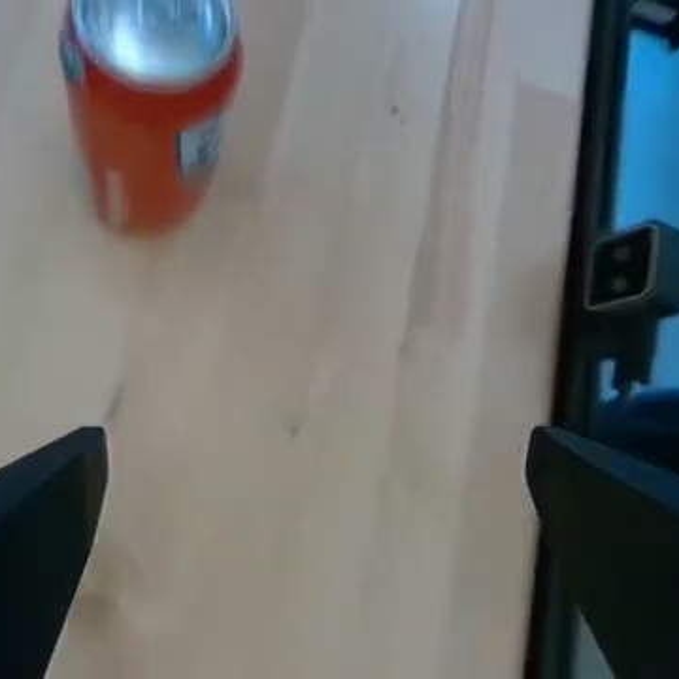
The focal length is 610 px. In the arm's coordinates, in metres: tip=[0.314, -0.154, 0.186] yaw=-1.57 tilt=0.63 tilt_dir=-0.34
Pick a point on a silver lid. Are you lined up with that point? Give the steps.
Silver lid: pixel (159, 40)
Where the gripper would land, going straight down: (180, 480)
Gap right in the image ≈ -0.026 m
Gap up in the image ≈ 0.141 m
Image right, in the arm's axes = (cos(yaw), sin(yaw)) = (cos(-1.57), sin(-1.57)) = (0.001, -1.000)
Image up, in the arm's axes = (-sin(yaw), cos(yaw)) = (1.000, 0.001)
Move = gap right * image right + gap up * image up = -0.026 * (0.001, -1.000) + 0.141 * (1.000, 0.001) = (0.141, 0.026) m
Goal = tip + move = (0.314, -0.154) + (0.141, 0.026) = (0.455, -0.128) m
Distance to move = sqrt(0.141^2 + 0.026^2) = 0.143 m
Lined up (within 0.02 m)? 0.143 >= 0.02, so no
